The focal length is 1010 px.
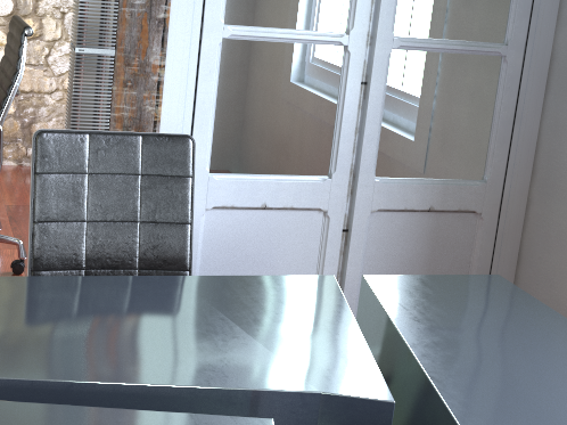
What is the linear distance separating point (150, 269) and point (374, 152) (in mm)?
913

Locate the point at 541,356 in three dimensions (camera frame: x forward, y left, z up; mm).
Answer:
(2162, -527, -292)

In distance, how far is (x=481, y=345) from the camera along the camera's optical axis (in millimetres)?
2174

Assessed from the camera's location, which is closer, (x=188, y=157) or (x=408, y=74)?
(x=188, y=157)

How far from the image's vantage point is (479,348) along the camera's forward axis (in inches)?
85.1

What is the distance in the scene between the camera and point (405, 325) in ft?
7.33

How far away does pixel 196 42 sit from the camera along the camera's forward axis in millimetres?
2899

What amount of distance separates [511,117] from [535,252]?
1.48 ft

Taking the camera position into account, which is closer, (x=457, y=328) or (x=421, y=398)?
(x=421, y=398)

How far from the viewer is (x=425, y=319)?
2281 mm

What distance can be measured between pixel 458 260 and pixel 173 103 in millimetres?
1139

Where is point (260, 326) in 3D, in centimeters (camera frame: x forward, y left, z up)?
(212, 5, -23)

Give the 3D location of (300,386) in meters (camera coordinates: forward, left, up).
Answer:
(1.87, -0.03, -0.31)

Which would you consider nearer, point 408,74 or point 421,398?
point 421,398

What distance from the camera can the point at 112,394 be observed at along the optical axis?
179 cm

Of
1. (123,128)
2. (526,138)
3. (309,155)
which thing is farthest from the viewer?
(526,138)

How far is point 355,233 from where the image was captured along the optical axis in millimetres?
3261

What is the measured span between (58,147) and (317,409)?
1046 millimetres

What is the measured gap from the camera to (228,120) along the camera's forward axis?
9.89 feet

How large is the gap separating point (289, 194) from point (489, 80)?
2.46ft

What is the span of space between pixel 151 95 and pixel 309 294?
88 centimetres

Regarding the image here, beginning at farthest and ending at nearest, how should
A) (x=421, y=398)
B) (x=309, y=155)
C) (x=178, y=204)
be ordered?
(x=309, y=155), (x=178, y=204), (x=421, y=398)

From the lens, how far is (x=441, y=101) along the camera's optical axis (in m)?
3.25
